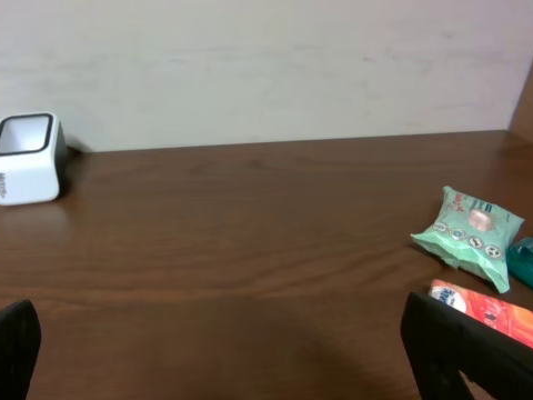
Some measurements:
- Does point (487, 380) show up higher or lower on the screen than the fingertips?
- lower
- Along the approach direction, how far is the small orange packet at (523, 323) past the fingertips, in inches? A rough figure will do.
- 5 inches
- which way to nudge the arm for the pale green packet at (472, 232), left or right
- right
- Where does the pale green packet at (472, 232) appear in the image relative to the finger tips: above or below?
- above
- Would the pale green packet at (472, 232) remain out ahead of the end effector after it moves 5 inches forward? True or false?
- true
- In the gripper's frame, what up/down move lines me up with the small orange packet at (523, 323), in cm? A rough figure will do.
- down 12 centimetres
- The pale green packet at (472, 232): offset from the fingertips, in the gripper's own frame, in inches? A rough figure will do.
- right 10 inches, down 4 inches, forward 9 inches
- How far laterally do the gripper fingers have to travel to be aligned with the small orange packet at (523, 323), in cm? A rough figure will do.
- right 22 centimetres
